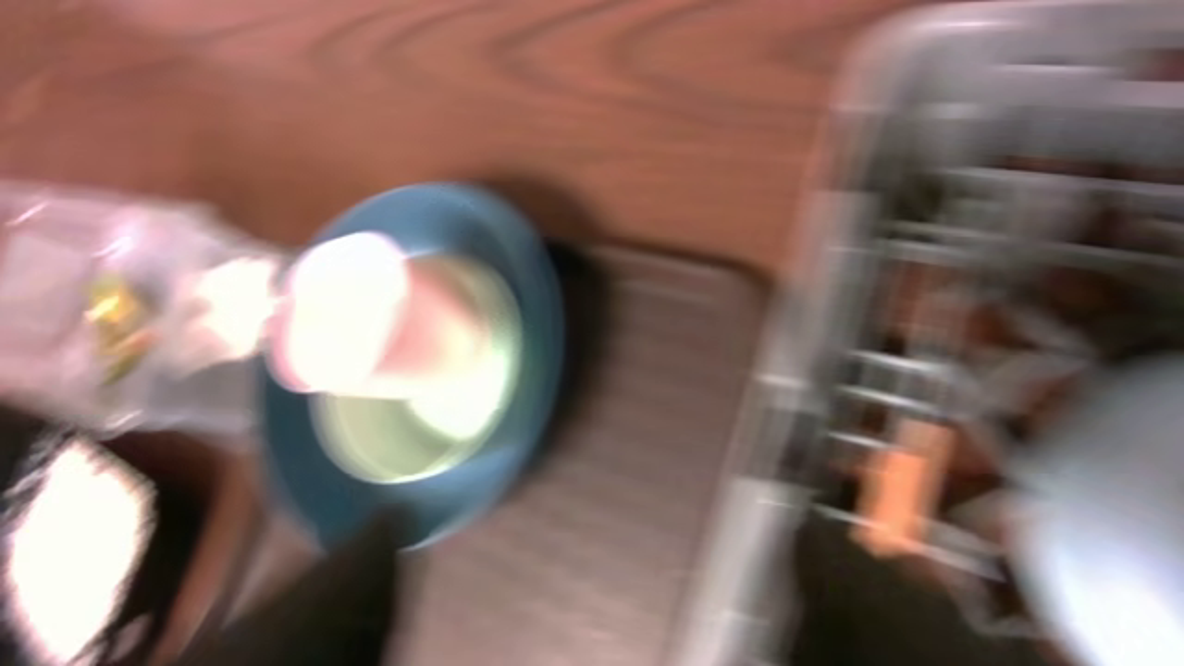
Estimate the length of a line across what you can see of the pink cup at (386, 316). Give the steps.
Real size ≈ 10.1 cm
Endpoints: (280, 308), (481, 324)
Size in pixels = sqrt((481 - 280)^2 + (324 - 308)^2) = 202 px
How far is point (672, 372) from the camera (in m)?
0.303
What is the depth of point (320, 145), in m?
0.475
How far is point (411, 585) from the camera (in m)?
0.334
